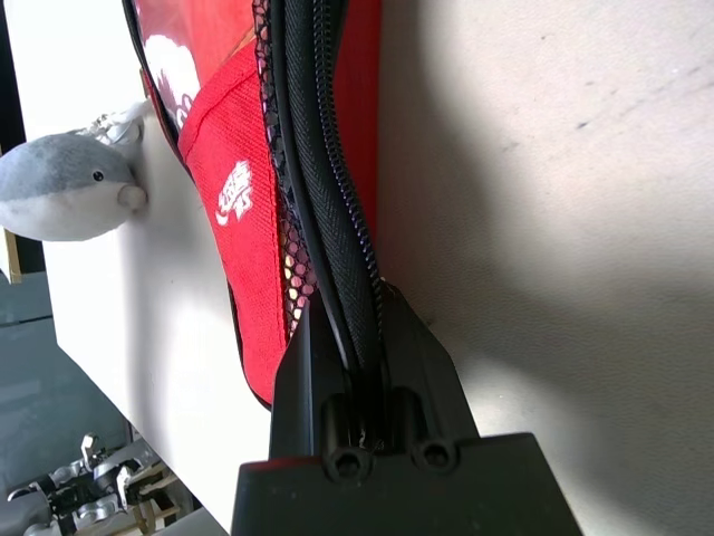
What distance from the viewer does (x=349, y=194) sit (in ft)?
0.311

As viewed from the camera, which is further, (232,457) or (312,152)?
(232,457)

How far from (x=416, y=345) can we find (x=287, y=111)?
5.8cm

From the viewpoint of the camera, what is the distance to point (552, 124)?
10.6 centimetres

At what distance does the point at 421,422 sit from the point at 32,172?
25.6 cm

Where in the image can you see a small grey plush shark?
(68, 187)

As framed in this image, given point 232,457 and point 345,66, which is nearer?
point 345,66

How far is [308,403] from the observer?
0.080m

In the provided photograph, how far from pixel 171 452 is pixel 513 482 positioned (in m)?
0.342

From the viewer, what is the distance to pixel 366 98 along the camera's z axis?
129mm

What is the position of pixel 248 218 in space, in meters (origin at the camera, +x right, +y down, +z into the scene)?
(-0.030, -0.014, 0.128)

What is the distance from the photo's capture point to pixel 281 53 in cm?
9.6

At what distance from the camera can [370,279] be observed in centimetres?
9.6

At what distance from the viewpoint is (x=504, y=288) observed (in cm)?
12.2

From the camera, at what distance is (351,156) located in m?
0.127

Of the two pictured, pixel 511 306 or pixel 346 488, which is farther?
pixel 511 306

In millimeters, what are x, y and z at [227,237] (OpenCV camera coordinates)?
(-39, -10, 140)

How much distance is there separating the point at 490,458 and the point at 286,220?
0.076m
